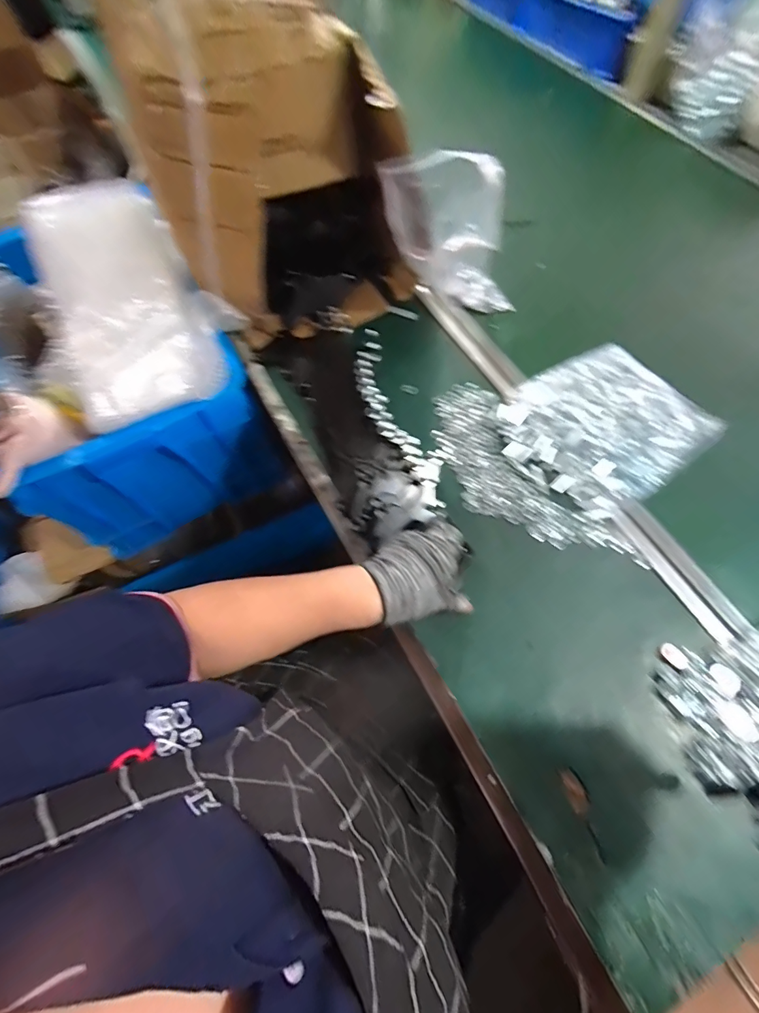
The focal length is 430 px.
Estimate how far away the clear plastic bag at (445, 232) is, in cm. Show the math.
Opposite edges: (466, 151), (467, 309)
Physical size ≈ 20.6 cm
Size in the image = √((467 − 466)² + (309 − 151)²) = 158 px
Depth = focal length × physical size / size in the image = 430 × 20.6 / 158 = 56.1 cm
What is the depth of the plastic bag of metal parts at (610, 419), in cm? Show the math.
Opposite edges: (528, 378), (668, 480)
Physical size ≈ 21.7 cm
Size in the image = √((668 − 528)² + (480 − 378)²) = 173 px
Depth = focal length × physical size / size in the image = 430 × 21.7 / 173 = 53.9 cm
